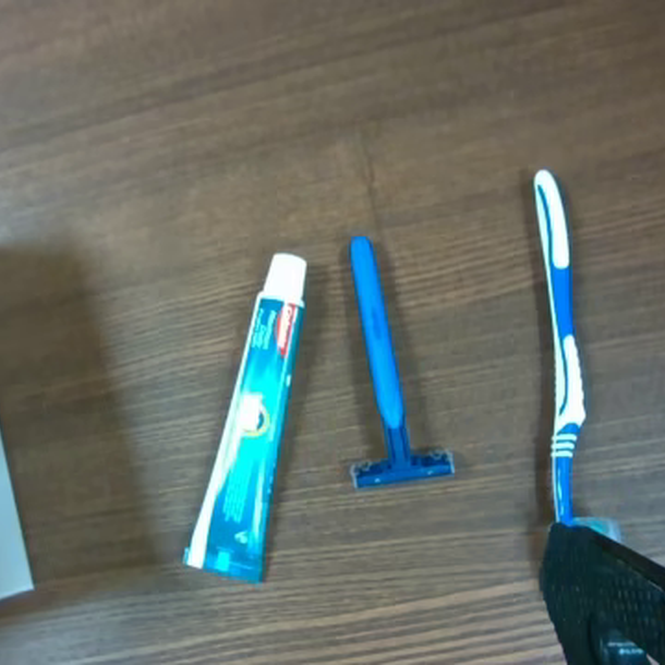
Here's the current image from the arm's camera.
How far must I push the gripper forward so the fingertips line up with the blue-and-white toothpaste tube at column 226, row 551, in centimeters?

12.4

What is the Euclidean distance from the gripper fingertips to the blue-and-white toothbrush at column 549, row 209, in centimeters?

23.2

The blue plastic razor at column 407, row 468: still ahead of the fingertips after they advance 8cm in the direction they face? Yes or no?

Yes.

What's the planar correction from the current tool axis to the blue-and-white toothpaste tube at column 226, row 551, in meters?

0.020 left, 0.123 down

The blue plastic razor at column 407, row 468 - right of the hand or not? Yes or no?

Yes.

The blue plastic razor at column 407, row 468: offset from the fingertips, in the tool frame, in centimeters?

5.6 right, 8.5 down, 13.2 forward

